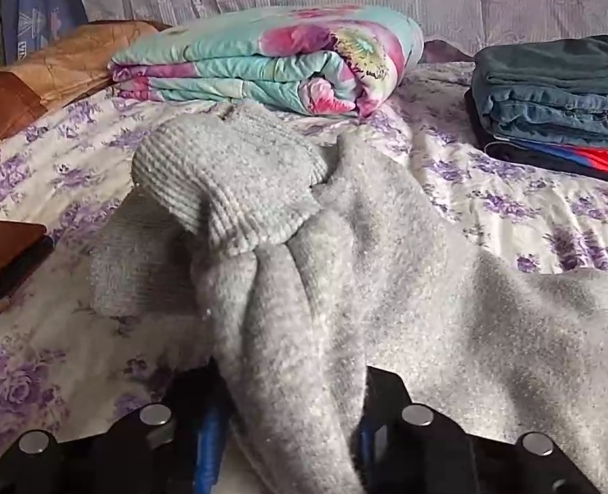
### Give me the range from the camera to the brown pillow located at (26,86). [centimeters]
48.1 cm

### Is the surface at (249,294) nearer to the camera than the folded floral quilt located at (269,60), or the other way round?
The surface at (249,294)

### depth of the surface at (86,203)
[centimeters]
30.8 cm

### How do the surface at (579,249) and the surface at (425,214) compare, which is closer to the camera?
The surface at (425,214)

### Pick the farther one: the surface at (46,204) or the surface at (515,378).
The surface at (46,204)

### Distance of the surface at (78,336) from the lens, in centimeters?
18.3 cm

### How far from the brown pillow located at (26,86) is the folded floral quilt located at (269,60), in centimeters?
38.4 cm

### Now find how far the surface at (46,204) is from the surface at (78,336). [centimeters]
18.4 cm

